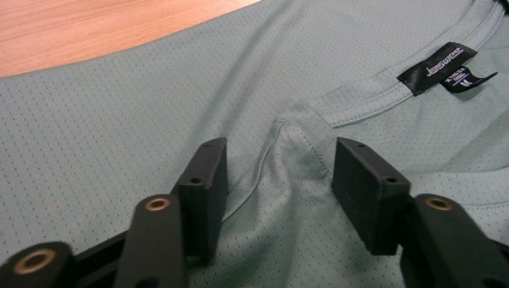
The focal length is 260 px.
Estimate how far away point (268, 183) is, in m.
0.105
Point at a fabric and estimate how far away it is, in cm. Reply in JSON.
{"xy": [273, 78], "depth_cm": 13.9}
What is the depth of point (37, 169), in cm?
10.7
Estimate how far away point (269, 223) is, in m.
0.082
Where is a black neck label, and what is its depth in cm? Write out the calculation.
Pixel: (430, 71)
Opposite edges: (431, 56), (445, 78)
Size in the image = sqrt((445 - 431)^2 + (78 - 56)^2) = 26 px
Physical size ≈ 1.4 cm
Depth = focal length * physical size / size in the image = 260 * 1.4 / 26 = 14.0 cm
